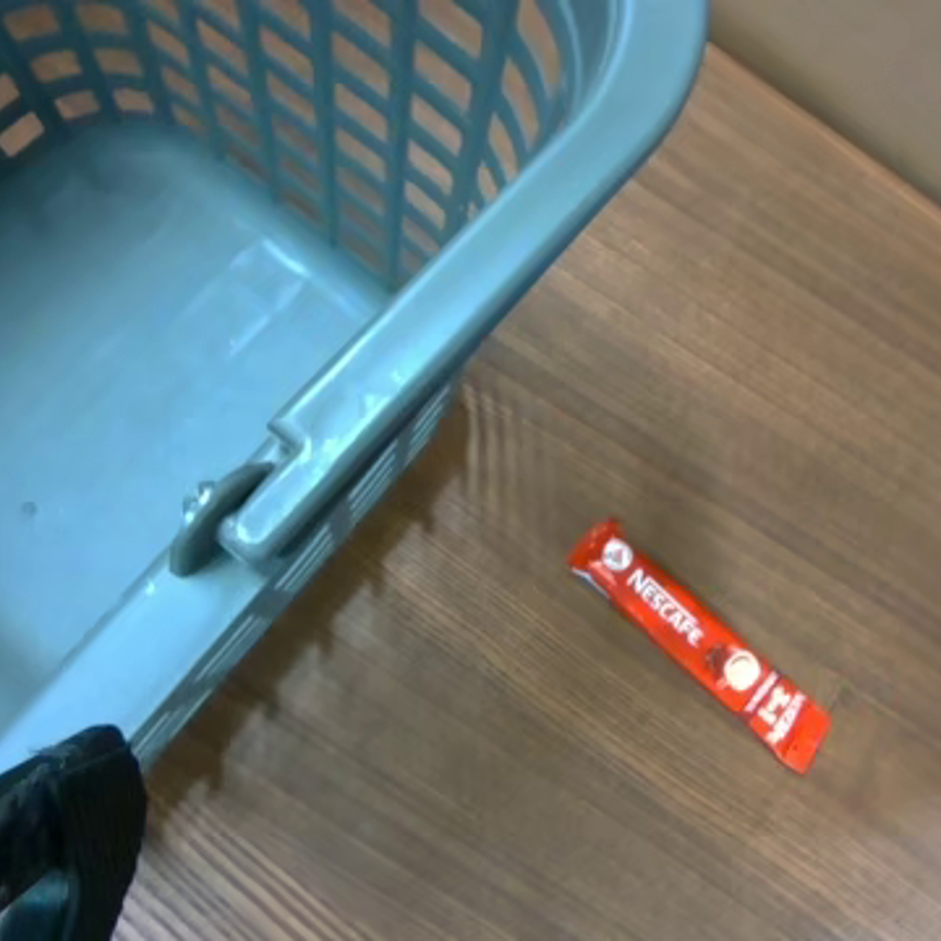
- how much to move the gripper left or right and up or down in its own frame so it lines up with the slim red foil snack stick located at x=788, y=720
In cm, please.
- right by 11 centimetres, down by 22 centimetres
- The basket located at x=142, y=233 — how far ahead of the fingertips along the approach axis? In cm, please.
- 34 centimetres
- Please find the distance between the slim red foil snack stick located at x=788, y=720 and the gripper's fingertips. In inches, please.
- 14 inches
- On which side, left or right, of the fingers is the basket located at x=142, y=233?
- left
